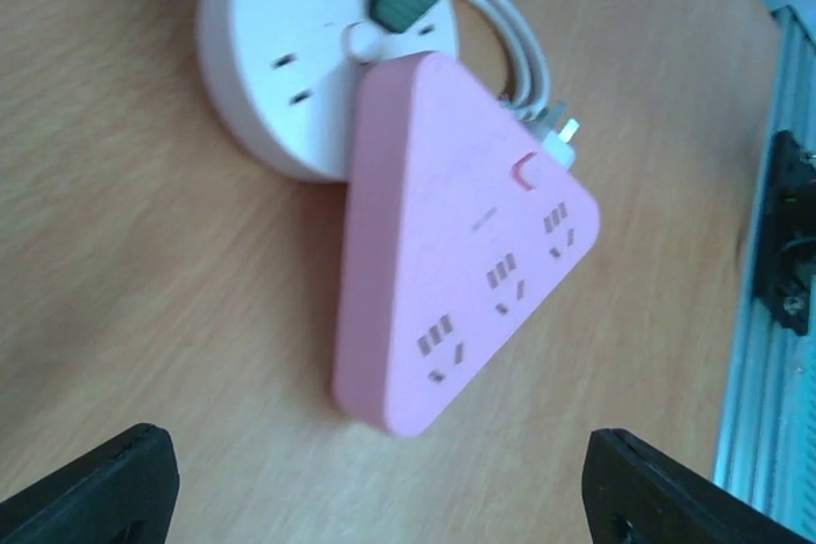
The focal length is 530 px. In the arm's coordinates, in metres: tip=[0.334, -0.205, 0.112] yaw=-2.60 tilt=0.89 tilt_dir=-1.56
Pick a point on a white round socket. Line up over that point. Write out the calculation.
White round socket: pixel (289, 40)
Spot straight below the gripper: (220, 438)
Gap right in the image ≈ -0.002 m
Gap up in the image ≈ 0.127 m
Image right, in the arm's axes = (cos(yaw), sin(yaw)) = (cos(-2.60), sin(-2.60)) = (-0.857, -0.516)
Image up, in the arm's axes = (-sin(yaw), cos(yaw)) = (0.516, -0.857)
Move = gap right · image right + gap up · image up = -0.002 · (-0.857, -0.516) + 0.127 · (0.516, -0.857) = (0.067, -0.108) m
New position = tip + move = (0.334, -0.205) + (0.067, -0.108) = (0.401, -0.313) m
Distance to move = √(0.067² + (-0.108)²) = 0.127 m
Lined up before moving (within 0.02 m)? 0.127 ≥ 0.02, so no
